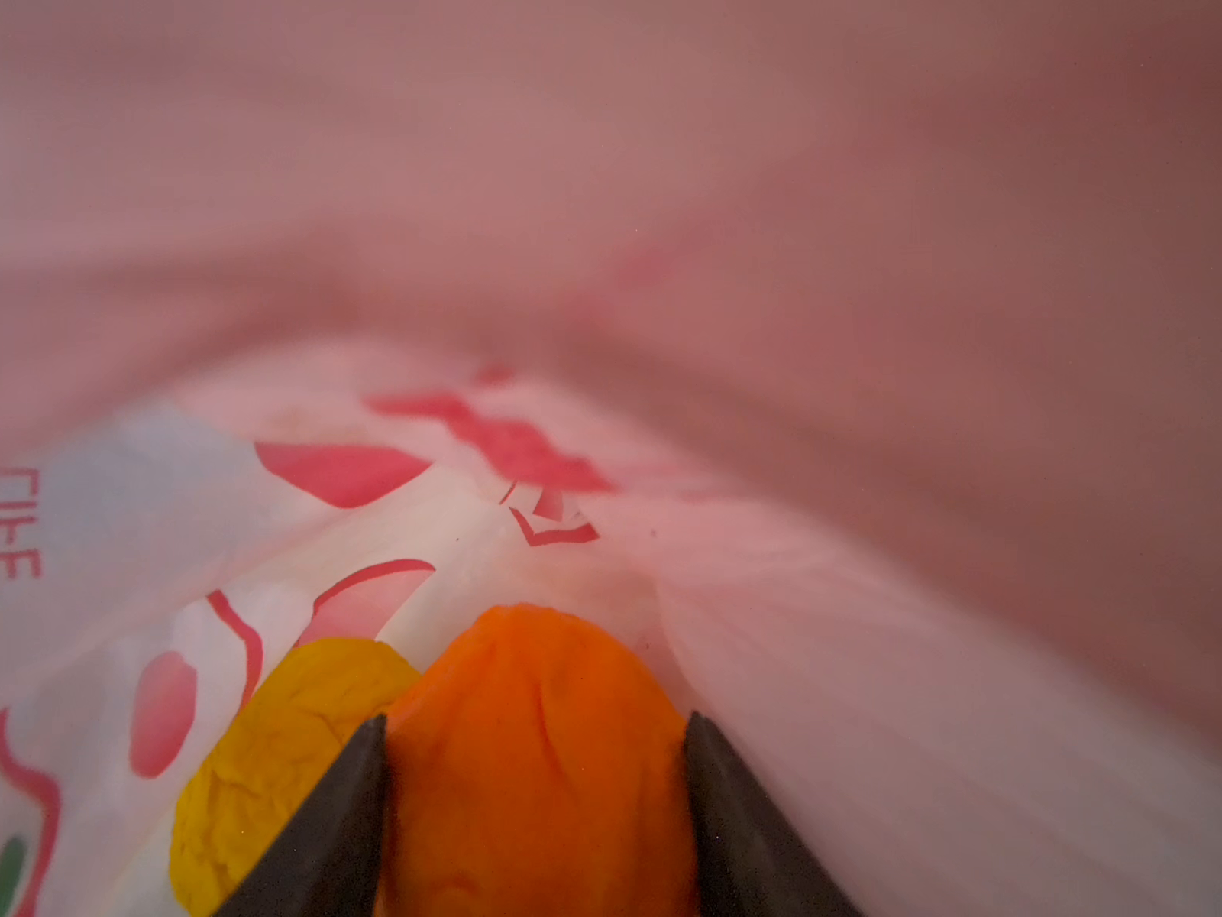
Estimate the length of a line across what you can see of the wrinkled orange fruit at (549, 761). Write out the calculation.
Actual span: about 4.7 cm
Edge pixels: (389, 761), (682, 761)
Span in pixels = 682 - 389 = 293 px
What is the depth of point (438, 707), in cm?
8.3
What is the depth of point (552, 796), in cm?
7.5
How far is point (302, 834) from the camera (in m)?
0.067
